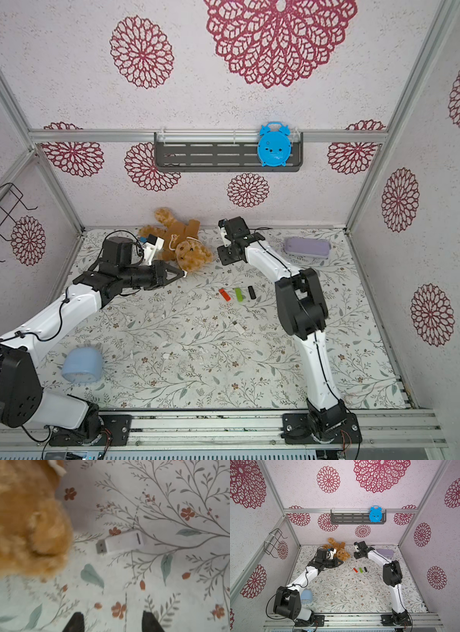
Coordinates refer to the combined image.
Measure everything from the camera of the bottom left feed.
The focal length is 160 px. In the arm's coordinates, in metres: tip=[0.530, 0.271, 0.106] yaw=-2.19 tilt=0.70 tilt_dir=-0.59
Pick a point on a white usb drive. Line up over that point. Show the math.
White usb drive: at (119, 542)
Spot straight below the gripper: (115, 600)
Offset right in the image ≈ 0.004 m
Offset up in the image ≈ 0.060 m
Image right, in the arm's axes = (cos(yaw), sin(yaw)) = (cos(-2.19), sin(-2.19)) = (-0.580, -0.814)
Image up, in the arm's axes = (-sin(yaw), cos(yaw)) = (0.814, -0.580)
Move = offset right * image right + offset up * image up = 0.004 * (-0.580, -0.814) + 0.060 * (0.814, -0.580) = (0.047, -0.038) m
Target = tip + move = (0.530, 0.271) + (0.047, -0.038) = (0.577, 0.233) m
Distance to move = sqrt(0.047^2 + (-0.038)^2) = 0.060 m
Lined up before the move (within 0.02 m)? 0.060 >= 0.02, so no
